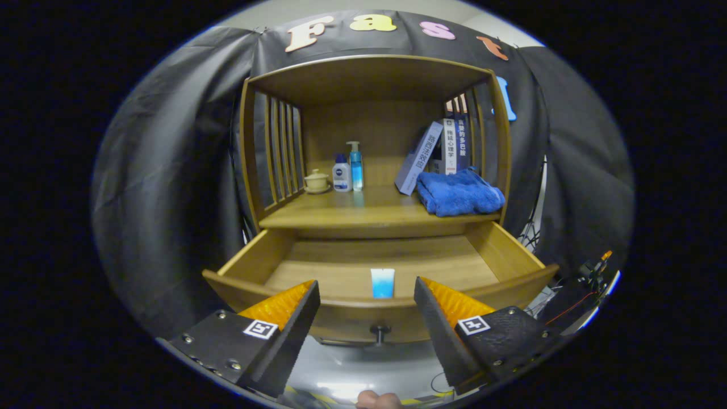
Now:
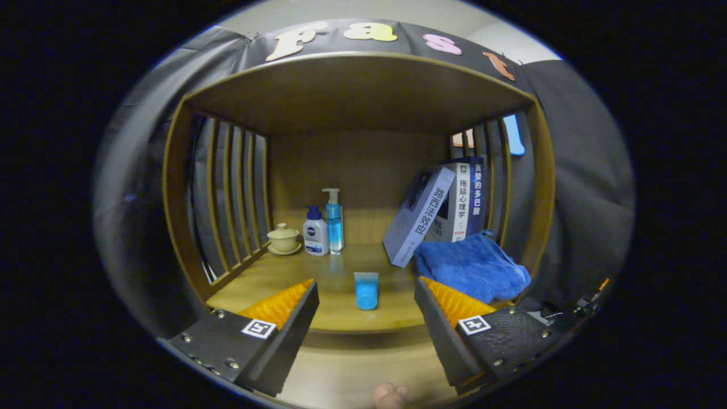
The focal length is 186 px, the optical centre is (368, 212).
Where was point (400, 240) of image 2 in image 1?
[405, 174]
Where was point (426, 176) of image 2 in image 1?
[423, 130]
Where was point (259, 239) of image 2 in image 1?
[297, 184]
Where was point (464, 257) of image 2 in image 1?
[452, 181]
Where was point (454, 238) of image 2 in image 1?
[447, 173]
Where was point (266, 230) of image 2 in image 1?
[302, 177]
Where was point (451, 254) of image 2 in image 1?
[442, 179]
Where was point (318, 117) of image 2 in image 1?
[341, 91]
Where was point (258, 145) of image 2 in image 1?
[294, 114]
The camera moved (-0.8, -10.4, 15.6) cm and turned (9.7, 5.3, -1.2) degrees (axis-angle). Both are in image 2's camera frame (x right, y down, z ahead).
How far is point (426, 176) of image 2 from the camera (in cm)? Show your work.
Same point in image 1: (423, 130)
Lens distortion: too large to triangulate
Estimated depth ≈ 43.8 cm
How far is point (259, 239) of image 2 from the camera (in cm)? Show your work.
Same point in image 1: (297, 184)
Lens distortion: too large to triangulate
Estimated depth ≈ 43.3 cm
